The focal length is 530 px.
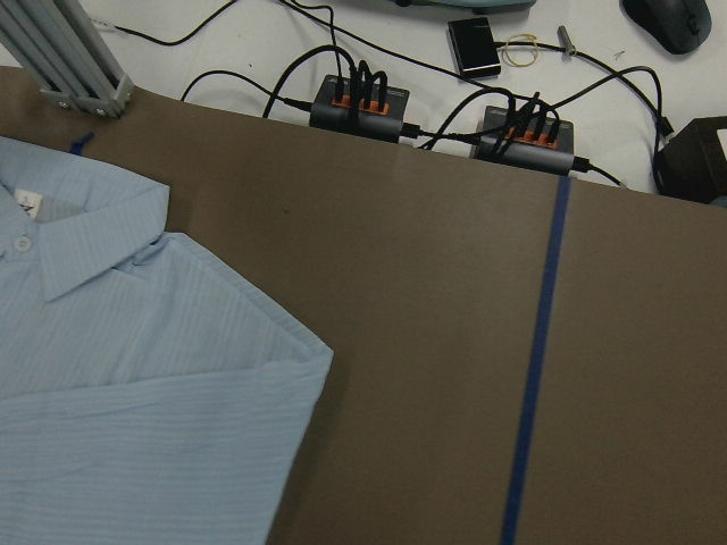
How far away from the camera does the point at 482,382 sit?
38.5 centimetres

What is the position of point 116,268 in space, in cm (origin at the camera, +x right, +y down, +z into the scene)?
(-19.4, -0.2, 41.1)

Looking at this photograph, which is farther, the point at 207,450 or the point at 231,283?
the point at 231,283

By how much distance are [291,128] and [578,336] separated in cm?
28.5

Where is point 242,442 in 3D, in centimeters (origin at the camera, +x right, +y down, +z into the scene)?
(-8.6, 12.1, 37.1)

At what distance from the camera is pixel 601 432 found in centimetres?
37.5

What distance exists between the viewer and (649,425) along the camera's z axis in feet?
1.237

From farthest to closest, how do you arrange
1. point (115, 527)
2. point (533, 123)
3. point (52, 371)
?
point (533, 123)
point (52, 371)
point (115, 527)

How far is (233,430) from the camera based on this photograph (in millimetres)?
374

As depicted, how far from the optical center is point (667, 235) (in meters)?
0.420

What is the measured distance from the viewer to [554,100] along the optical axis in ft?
1.892

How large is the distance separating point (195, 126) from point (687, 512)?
47.4 centimetres

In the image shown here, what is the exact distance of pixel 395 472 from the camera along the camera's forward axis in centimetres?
36.6

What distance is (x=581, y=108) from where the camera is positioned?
0.573m

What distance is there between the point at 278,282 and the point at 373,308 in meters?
0.076

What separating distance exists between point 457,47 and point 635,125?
212 millimetres

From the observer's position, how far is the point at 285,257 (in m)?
0.413

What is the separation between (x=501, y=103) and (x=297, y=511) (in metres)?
0.449

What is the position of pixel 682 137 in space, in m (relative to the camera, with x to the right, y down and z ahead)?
(0.308, -0.129, 0.508)

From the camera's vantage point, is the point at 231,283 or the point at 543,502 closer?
the point at 543,502

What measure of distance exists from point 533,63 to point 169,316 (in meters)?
0.472

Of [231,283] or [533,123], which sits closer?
[231,283]

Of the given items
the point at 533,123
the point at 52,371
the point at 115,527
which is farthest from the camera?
the point at 533,123
